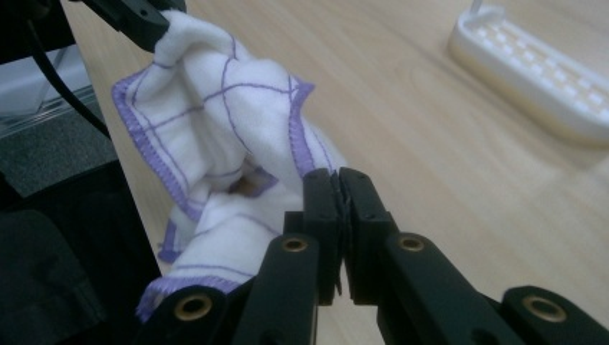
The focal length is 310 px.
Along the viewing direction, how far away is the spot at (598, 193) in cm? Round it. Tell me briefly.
The spot at (598, 193) appears at a camera distance of 21 cm.
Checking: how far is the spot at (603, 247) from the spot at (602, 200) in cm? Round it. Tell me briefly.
The 3D distance between the spot at (603, 247) and the spot at (602, 200) comes to 4 cm.
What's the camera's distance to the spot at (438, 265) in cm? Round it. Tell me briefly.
The spot at (438, 265) appears at a camera distance of 6 cm.
